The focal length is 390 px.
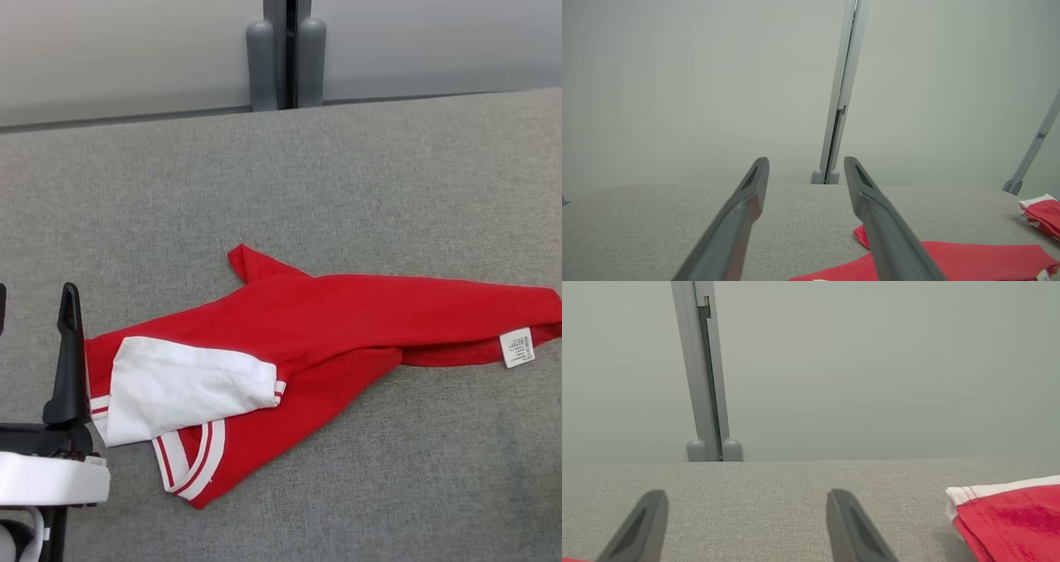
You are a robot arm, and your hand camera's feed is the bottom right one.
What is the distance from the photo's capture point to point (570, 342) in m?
0.673

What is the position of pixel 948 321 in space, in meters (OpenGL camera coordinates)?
(0.213, 0.157, -0.695)

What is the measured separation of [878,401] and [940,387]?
4.12 inches

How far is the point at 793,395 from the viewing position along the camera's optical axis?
29.08 inches

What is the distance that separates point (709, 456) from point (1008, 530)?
2.011 ft

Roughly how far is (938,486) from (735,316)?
440 millimetres

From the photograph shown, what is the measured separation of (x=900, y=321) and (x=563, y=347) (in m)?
0.591

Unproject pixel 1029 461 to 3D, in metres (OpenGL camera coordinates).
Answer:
(0.235, -0.045, -0.472)

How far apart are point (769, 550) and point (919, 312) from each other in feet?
1.687

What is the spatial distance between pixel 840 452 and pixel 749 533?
1.600ft

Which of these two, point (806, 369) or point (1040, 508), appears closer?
point (1040, 508)

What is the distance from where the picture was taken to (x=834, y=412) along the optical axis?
755mm

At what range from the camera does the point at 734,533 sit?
0.313 m

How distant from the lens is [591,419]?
2.416 feet

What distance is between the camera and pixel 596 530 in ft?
1.016

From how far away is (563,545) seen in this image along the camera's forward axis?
0.949ft

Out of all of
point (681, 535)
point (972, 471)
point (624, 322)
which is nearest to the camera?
point (681, 535)

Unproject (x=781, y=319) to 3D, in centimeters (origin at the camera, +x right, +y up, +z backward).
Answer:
(-5.1, 16.8, -68.1)

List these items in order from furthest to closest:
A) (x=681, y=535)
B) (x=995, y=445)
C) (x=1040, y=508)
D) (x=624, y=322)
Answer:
(x=995, y=445), (x=624, y=322), (x=681, y=535), (x=1040, y=508)

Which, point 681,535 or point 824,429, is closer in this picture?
point 681,535

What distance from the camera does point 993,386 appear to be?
74.2 centimetres

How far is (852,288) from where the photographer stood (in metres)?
0.666

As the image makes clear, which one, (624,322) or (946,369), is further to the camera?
(946,369)
